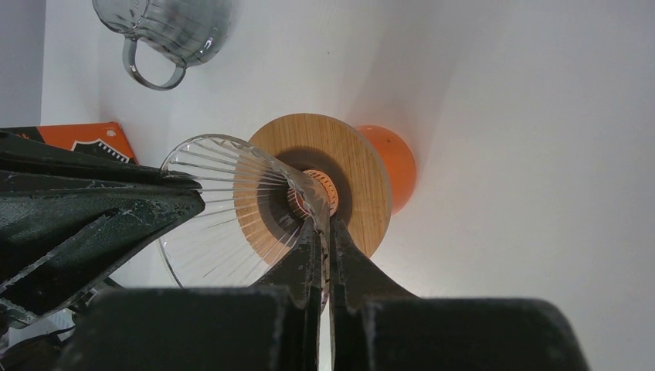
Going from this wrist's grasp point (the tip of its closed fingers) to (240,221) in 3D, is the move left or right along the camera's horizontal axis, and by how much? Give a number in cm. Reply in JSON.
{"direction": "left", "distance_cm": 4.8}

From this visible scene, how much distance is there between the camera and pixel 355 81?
31.3cm

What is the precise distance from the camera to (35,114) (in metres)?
0.561

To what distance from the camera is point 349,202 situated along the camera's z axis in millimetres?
179

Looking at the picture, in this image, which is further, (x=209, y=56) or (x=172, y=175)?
(x=209, y=56)

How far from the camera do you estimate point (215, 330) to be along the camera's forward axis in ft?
0.101

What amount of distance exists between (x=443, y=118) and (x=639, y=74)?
0.440 feet

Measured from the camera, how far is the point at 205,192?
0.172m

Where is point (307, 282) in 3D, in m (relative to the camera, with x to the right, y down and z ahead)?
(-0.005, 0.023, 0.078)

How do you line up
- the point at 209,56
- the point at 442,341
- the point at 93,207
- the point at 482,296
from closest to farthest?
the point at 442,341, the point at 93,207, the point at 482,296, the point at 209,56

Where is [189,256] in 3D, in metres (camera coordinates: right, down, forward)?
(-0.075, 0.038, 0.176)

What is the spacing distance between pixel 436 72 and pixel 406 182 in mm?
97

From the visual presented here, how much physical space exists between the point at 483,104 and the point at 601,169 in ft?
0.327

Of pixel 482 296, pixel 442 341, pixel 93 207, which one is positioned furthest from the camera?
pixel 482 296

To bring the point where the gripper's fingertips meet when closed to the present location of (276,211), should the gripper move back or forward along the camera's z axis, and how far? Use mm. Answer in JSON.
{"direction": "forward", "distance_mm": 40}

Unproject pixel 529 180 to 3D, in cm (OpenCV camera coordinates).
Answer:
(16.3, -0.4, 27.0)

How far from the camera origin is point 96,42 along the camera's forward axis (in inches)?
17.34

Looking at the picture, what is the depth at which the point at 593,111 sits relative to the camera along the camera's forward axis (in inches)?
9.71

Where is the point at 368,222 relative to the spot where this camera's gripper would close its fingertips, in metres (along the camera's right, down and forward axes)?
(0.022, 0.003, 0.028)

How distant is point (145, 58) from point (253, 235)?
1.134 ft

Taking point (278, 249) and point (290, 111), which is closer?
point (278, 249)

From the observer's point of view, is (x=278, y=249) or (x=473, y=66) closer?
(x=278, y=249)

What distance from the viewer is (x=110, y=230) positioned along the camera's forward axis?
0.472 feet

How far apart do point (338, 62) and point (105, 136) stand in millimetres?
323

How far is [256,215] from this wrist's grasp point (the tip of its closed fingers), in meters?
0.054

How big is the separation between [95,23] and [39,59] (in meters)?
0.201

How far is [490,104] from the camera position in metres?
0.272
